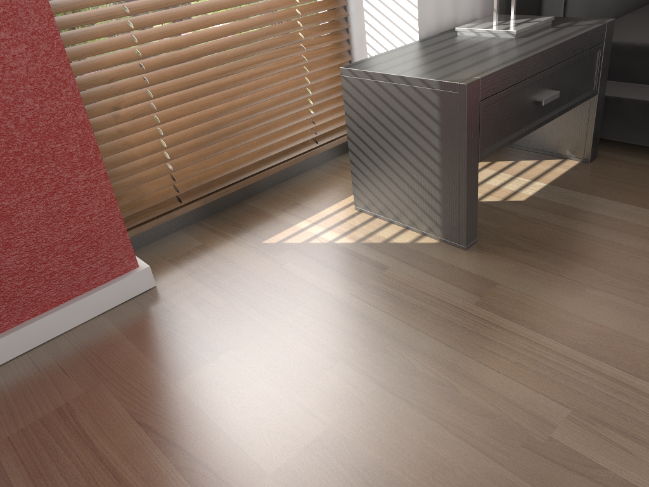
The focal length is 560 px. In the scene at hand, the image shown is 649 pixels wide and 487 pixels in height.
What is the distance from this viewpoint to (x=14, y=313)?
1256mm

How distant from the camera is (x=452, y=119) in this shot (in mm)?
1282

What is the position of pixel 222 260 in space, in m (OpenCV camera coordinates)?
(-0.28, 0.05, 1.53)

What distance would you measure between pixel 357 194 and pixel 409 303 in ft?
1.61

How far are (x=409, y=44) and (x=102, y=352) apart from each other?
1165 millimetres

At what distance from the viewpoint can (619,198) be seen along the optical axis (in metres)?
1.56

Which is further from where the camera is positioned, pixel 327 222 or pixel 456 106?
pixel 327 222

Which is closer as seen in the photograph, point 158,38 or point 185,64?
point 158,38

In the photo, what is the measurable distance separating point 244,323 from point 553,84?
1010 millimetres

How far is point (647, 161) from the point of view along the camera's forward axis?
1.74 metres

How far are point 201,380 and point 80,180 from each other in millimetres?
530

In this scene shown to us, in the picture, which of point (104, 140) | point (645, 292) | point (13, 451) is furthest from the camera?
point (104, 140)

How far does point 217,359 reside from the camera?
3.87ft

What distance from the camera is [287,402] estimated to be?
1051 millimetres

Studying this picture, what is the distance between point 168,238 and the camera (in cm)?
168

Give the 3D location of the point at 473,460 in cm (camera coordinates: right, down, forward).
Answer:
(24, 35, 89)

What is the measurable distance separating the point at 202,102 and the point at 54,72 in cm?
50

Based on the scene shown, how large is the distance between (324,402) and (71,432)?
1.56 feet

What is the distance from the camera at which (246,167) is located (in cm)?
179

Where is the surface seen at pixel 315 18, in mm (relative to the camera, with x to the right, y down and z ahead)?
(-29, -717, 1788)

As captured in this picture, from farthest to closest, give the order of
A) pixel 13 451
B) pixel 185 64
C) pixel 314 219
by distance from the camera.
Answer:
pixel 314 219
pixel 185 64
pixel 13 451

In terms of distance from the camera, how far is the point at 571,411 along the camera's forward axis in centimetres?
95
